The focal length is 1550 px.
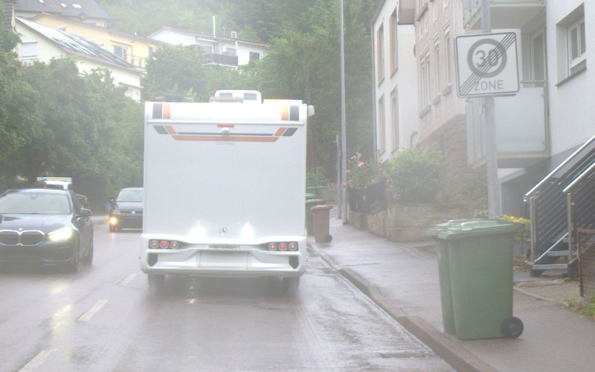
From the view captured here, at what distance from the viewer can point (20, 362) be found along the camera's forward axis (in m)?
13.3

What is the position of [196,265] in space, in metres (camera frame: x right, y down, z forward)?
(-1.32, 1.03, 20.33)

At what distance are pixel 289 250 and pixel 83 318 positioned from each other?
392 cm

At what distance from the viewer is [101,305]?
19.6 metres

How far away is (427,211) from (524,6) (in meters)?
9.31

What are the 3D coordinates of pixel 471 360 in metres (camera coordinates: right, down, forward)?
(1.43, 1.42, 12.75)

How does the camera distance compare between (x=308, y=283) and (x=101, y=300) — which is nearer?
(x=101, y=300)

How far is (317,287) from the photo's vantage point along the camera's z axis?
20.7 metres

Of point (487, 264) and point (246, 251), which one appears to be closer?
point (487, 264)

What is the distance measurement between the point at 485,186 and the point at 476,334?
2368 cm

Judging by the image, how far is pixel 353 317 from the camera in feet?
58.3

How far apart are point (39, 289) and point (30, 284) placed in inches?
37.0

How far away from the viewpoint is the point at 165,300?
20.3 meters

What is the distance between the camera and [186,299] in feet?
67.2

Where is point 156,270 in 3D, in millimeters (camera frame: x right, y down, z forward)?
(-1856, 1095, 20289)

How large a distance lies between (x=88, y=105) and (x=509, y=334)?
1704 inches

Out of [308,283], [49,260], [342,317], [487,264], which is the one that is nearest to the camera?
[487,264]

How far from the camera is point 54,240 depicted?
2651cm

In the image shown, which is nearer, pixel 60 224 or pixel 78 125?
pixel 60 224

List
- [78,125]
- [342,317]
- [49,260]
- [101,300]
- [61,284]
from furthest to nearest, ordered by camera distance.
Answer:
1. [78,125]
2. [49,260]
3. [61,284]
4. [101,300]
5. [342,317]

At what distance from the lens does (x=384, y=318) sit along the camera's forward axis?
1779 cm

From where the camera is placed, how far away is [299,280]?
2047 cm

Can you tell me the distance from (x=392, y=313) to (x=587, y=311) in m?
3.10
